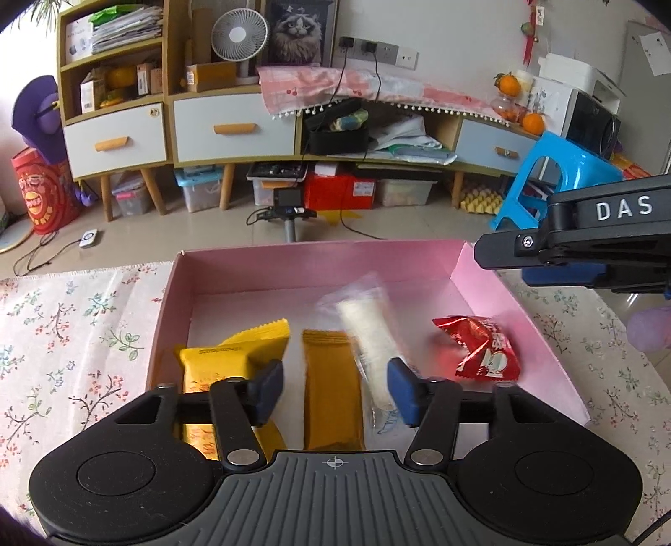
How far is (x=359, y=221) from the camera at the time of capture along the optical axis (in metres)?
1.01

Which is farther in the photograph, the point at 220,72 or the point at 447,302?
the point at 220,72

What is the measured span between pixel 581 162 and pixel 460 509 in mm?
1060

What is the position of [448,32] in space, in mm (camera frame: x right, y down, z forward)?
(449, -1025, 874)

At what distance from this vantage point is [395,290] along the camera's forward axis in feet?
0.90

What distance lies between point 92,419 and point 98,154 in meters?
0.94

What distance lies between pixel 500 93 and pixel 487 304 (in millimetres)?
1297

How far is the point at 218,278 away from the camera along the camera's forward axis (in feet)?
0.78

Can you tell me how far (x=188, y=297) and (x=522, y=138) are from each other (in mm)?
1263

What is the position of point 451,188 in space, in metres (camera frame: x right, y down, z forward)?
(0.468, -0.413, 1.174)

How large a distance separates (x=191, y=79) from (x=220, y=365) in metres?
0.89

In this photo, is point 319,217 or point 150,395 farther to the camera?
point 319,217

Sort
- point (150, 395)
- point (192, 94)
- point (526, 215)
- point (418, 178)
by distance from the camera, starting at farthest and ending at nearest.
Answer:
point (418, 178)
point (526, 215)
point (192, 94)
point (150, 395)

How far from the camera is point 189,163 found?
0.83 meters

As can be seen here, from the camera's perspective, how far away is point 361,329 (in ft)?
0.67

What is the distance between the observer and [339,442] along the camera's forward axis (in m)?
0.16

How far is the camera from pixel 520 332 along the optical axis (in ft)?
0.69

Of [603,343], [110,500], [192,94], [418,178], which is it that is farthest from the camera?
[418,178]

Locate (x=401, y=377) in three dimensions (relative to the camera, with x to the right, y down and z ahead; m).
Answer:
(0.024, 0.033, 0.112)

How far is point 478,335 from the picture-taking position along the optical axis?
7.96 inches

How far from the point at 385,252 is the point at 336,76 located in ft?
2.64

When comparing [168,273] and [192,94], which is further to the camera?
[192,94]

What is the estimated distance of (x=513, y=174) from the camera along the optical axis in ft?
3.48
